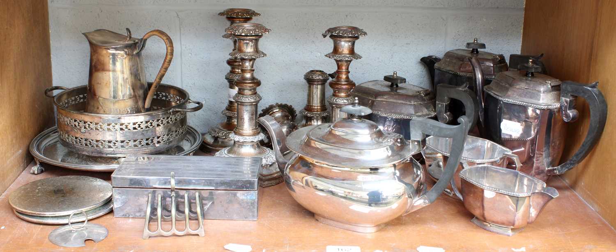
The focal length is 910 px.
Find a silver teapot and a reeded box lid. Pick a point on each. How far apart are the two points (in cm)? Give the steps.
Silver teapot: at (361, 169), depth: about 109.4 cm
Reeded box lid: at (188, 172), depth: about 116.8 cm
Gap in the image plane: about 21.9 cm
Depth gap = 116.8 - 109.4 = 7.4 cm
Distance = sqrt(gap in the image plane^2 + depth gap^2) = sqrt(21.9^2 + 7.4^2) = 23.1 cm
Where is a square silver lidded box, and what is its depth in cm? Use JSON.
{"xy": [190, 178], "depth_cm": 114.5}
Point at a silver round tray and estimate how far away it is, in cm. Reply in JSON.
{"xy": [92, 163], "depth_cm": 129.0}
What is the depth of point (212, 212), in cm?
115.9
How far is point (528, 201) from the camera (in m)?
1.11
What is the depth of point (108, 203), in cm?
117.9
